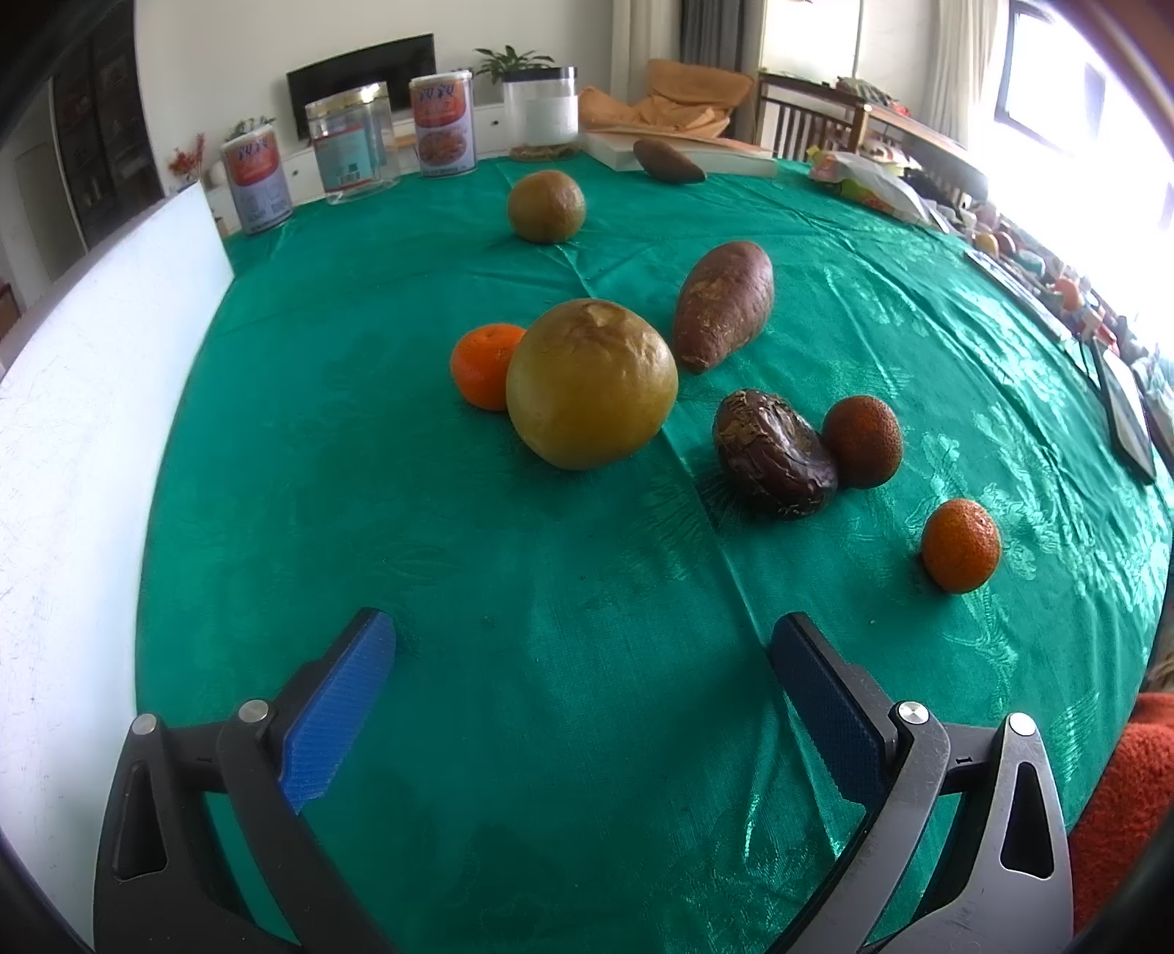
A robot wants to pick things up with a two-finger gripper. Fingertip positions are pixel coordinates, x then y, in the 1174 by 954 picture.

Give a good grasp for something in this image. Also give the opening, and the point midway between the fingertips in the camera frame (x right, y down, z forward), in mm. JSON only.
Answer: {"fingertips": [[823, 405], [882, 531]], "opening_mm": 57, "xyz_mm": [95, -8, 139]}

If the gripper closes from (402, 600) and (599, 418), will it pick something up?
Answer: No

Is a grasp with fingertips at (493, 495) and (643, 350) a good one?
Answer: Yes

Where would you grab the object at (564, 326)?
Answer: [[475, 412], [706, 415]]

